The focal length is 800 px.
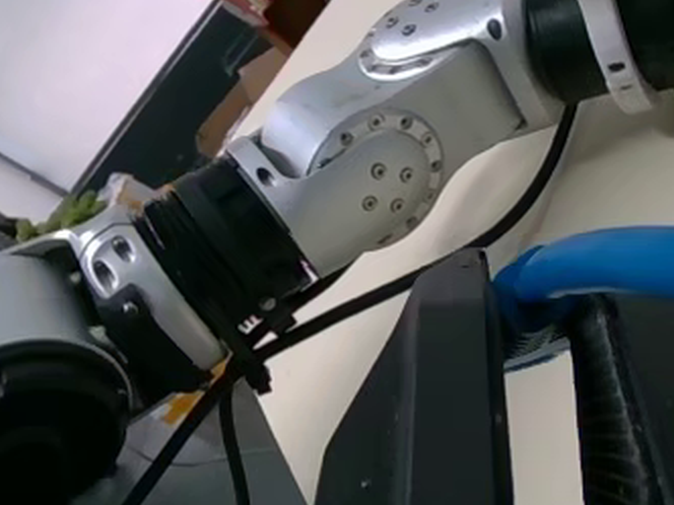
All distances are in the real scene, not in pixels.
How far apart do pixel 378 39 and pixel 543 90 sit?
2.45 inches

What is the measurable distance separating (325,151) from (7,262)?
0.378ft

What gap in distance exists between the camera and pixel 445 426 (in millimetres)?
66

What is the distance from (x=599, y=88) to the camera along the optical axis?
273 mm

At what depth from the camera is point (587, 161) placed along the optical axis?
32.7cm

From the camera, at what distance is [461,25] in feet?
0.886

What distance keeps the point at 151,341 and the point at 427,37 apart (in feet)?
0.462

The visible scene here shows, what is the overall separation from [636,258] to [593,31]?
19.9 cm

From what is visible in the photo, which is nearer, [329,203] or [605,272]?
[605,272]

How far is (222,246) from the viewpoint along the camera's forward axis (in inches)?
11.02

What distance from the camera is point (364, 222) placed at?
288mm

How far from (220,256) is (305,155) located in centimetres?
4.5

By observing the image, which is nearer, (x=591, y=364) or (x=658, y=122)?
(x=591, y=364)

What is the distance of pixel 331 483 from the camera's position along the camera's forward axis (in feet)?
0.223

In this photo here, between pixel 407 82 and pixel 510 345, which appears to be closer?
pixel 510 345

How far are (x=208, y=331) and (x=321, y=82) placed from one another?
9.6 cm

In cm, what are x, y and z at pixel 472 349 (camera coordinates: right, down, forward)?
(1.3, 0.9, 7.4)

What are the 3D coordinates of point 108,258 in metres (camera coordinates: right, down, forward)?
(-0.075, 0.002, 0.281)

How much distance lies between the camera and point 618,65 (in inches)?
9.86

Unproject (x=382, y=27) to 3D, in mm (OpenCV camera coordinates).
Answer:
(17, -83, 291)

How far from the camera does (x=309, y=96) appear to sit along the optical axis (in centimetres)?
28.1
